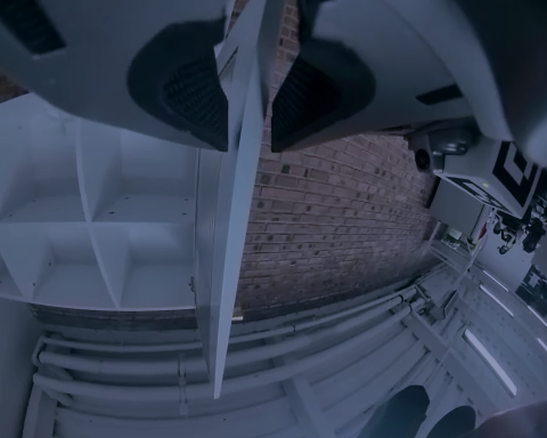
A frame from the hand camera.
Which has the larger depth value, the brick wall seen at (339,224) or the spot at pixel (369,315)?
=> spot at pixel (369,315)
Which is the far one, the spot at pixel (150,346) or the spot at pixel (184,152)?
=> spot at pixel (150,346)
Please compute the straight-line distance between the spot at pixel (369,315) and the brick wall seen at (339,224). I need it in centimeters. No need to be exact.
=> 107
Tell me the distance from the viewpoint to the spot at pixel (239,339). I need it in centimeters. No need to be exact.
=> 96
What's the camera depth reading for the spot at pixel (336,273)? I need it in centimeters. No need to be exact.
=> 129
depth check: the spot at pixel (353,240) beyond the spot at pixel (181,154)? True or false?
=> true
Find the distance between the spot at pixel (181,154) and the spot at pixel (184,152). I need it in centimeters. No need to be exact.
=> 1
